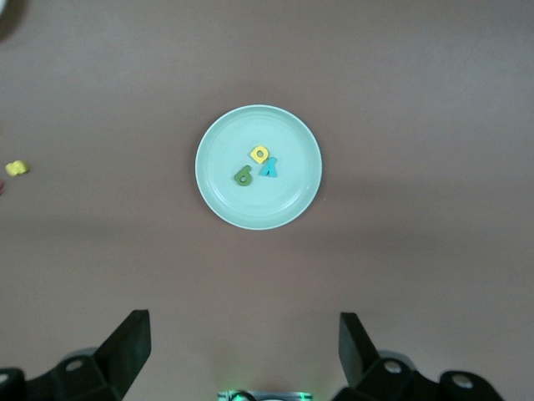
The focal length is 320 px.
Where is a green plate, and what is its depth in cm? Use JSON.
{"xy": [222, 167], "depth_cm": 52.2}
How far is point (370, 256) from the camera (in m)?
0.584
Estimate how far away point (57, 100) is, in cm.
48.8
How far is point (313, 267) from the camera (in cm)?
58.6
